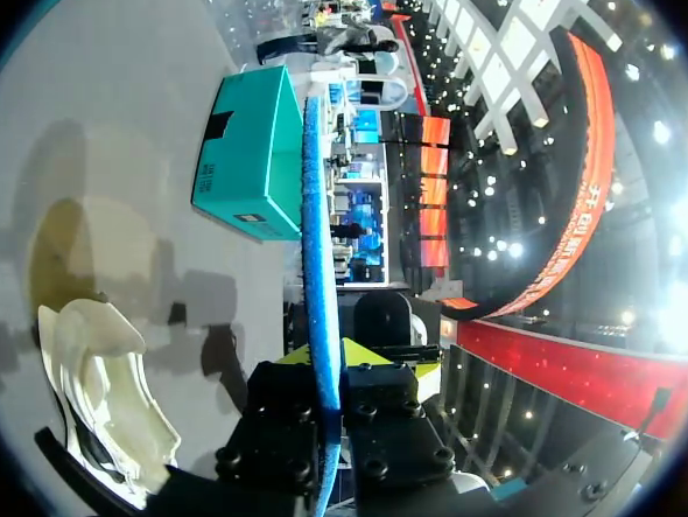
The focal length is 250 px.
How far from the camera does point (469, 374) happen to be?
5848mm

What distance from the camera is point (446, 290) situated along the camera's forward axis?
6.70 meters

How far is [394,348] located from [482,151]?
7.06m

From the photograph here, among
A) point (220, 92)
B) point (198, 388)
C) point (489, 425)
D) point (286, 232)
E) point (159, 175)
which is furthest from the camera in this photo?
point (489, 425)

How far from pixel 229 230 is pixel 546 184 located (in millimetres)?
5383

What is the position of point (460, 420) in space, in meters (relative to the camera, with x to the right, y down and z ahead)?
(3.553, 5.043, 5.794)

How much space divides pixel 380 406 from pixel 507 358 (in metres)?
5.55

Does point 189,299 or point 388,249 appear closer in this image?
point 189,299

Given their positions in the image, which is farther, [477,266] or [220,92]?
[477,266]

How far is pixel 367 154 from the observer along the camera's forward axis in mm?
6874

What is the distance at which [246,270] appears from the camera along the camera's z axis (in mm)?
603

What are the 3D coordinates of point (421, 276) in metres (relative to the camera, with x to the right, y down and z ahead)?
(2.280, 0.524, 7.027)

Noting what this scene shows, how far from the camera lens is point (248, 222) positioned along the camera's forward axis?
0.48 m

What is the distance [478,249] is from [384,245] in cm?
267.7

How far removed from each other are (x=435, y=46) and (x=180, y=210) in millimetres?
9468

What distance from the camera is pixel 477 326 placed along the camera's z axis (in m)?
5.15

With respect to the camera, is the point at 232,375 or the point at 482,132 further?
the point at 482,132

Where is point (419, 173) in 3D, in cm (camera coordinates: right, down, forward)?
(224.6, -253.0, 682.9)

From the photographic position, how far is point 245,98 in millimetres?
365

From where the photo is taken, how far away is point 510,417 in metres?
3.90

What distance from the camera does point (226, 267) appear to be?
1.624 feet

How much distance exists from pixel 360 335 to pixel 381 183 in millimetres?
7079

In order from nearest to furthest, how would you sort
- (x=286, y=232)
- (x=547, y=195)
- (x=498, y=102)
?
(x=286, y=232) → (x=547, y=195) → (x=498, y=102)
